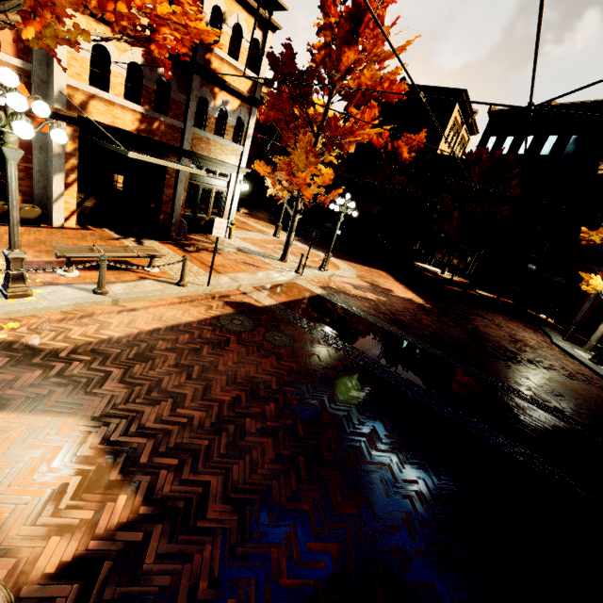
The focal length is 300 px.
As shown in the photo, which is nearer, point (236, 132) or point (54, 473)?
point (54, 473)

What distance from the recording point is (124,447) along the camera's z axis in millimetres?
3762

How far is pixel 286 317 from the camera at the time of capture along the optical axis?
346 inches

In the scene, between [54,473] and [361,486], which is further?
[361,486]

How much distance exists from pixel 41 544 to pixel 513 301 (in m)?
28.6

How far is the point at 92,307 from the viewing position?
6332 millimetres

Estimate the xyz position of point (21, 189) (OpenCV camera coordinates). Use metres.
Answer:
(-8.43, -3.36, 9.07)

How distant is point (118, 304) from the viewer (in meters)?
6.73

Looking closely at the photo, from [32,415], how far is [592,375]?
58.2 feet

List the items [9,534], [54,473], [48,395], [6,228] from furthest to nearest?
[6,228]
[48,395]
[54,473]
[9,534]

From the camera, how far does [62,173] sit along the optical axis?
919 cm

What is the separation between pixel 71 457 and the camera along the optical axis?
346 cm

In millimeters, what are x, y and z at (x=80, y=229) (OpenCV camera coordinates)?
(-7397, -2413, 10094)

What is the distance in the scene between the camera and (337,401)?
5.86 m

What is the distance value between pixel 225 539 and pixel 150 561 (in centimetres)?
71

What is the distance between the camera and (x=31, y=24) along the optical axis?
151 inches

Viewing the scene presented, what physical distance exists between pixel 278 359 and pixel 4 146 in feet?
19.2

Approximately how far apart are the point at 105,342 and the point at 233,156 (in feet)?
36.2

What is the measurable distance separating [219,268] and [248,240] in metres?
5.81

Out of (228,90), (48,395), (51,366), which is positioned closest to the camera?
(48,395)

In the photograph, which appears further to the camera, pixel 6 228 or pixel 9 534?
pixel 6 228

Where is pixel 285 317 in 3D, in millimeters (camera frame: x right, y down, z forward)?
(-452, 452, 8766)

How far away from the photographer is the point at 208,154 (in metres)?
12.7
